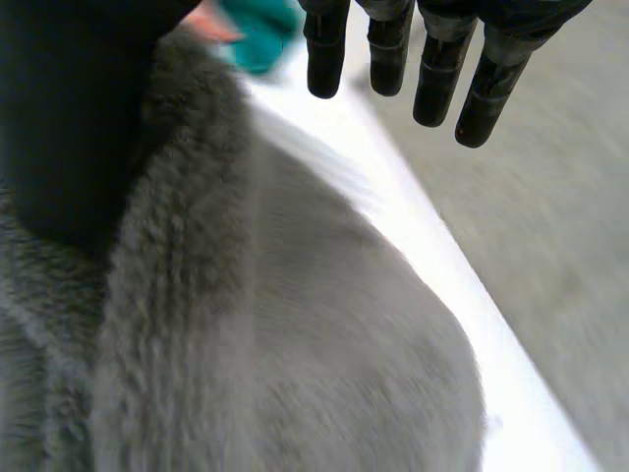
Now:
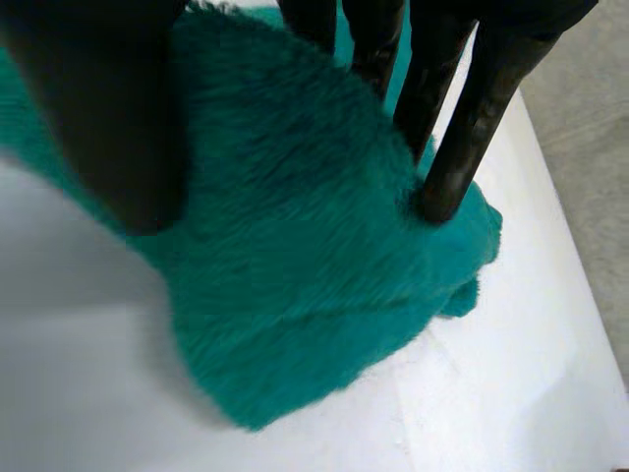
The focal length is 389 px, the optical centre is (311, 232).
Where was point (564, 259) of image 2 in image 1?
[567, 446]
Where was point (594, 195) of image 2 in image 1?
[566, 353]
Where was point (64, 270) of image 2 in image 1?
out of view
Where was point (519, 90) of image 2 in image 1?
[458, 247]
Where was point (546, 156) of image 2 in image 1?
[504, 313]
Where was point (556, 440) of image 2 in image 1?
out of view
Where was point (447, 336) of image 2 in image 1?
out of view
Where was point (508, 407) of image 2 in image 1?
out of view
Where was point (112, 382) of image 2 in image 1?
out of view
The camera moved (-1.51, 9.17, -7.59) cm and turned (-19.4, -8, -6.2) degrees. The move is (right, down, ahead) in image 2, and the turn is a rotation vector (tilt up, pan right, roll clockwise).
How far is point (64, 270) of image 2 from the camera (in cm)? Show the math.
Same point in image 1: out of view, so can't triangulate
Depth by eye: about 13.4 cm
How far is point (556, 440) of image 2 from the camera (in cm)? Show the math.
Same point in image 1: out of view, so can't triangulate
Depth by eye: about 34.4 cm
